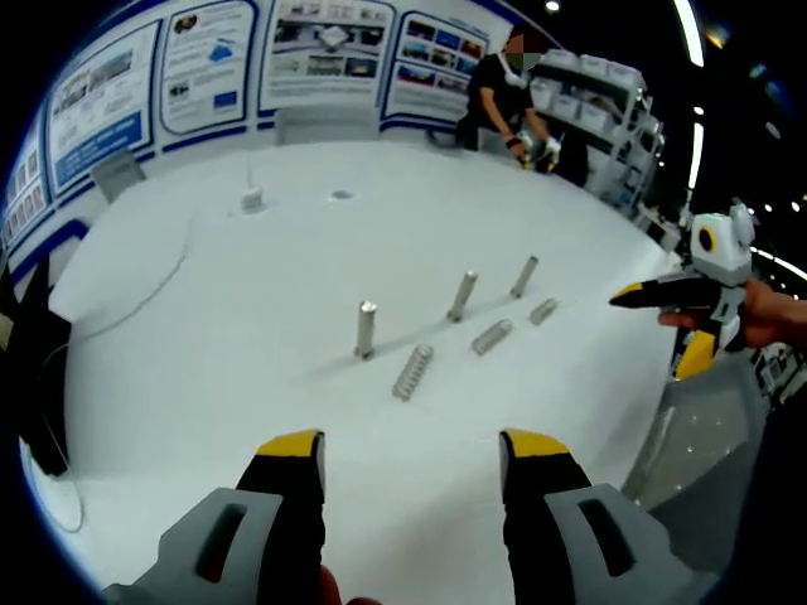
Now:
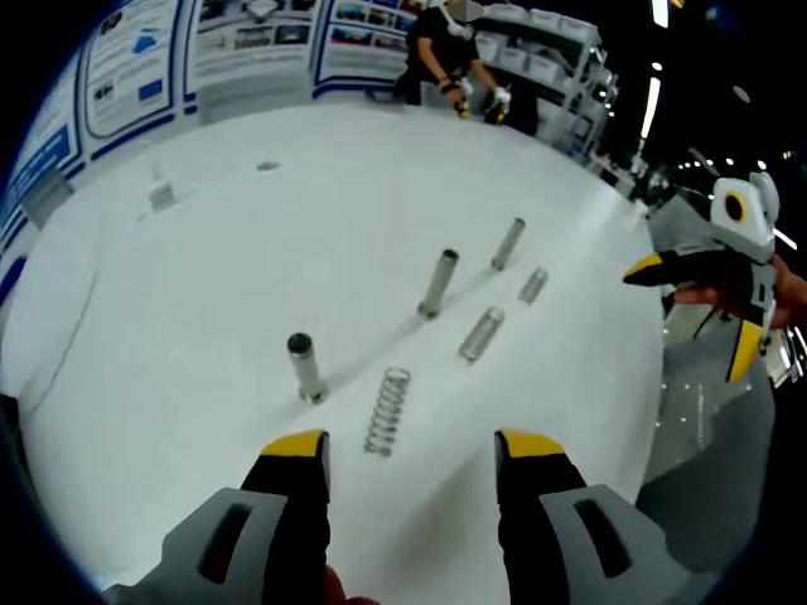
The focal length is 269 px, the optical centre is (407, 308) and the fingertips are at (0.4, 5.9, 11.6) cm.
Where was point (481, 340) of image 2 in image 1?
[489, 341]
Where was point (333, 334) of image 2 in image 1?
[383, 321]
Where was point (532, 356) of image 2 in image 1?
[530, 360]
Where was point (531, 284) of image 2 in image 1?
[540, 309]
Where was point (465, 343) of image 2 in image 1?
[477, 340]
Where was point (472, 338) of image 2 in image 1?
[482, 338]
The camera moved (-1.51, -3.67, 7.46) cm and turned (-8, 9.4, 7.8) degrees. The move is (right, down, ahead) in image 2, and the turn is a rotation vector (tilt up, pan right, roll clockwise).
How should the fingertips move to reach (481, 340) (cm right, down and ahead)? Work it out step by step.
In image 1: (489, 341)
Lens distortion: small
With the camera's turn undone = (489, 341) rotated by (8, -9.4, -7.8) degrees = (443, 295)
Parallax in y = 295 - 340 = -45 px
Pixels from centre = 295 - 308 = -13 px
Depth = (focal length * move down - pixels from centre * move ahead) / parallax = (269 * (-3.67) - (-13) * 7.46) / (-45) = (-987.23 - (-96.98)) / (-45) = -890.25 / (-45) = 19.8 cm
Right of the camera ~ 5.6 cm
Down from the camera ~ 2.4 cm
Offset = (right, down, depth) - fingertips = (5.6, 2.4, 19.8) - (0.4, 5.9, 11.6) = (5.2, -3.5, 8.2) cm
Between the fingers? no
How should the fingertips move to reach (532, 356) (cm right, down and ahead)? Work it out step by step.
In image 1: (530, 360)
Lens distortion: small
With the camera's turn undone = (530, 360) rotated by (8, -9.4, -7.8) degrees = (482, 307)
Parallax in x = 482 - 532 = -50 px
Pixels from centre = 482 - 407 = 75 px
Depth = (focal length * move right - pixels from centre * move ahead) / parallax = (269 * (-1.51) - 75 * 7.46) / (-50) = (-406.19 - 559.5) / (-50) = -965.69 / (-50) = 19.3 cm
Right of the camera ~ 9.8 cm
Down from the camera ~ 3.7 cm
Offset = (right, down, depth) - fingertips = (9.8, 3.7, 19.3) - (0.4, 5.9, 11.6) = (9.4, -2.2, 7.7) cm
Between the fingers? no
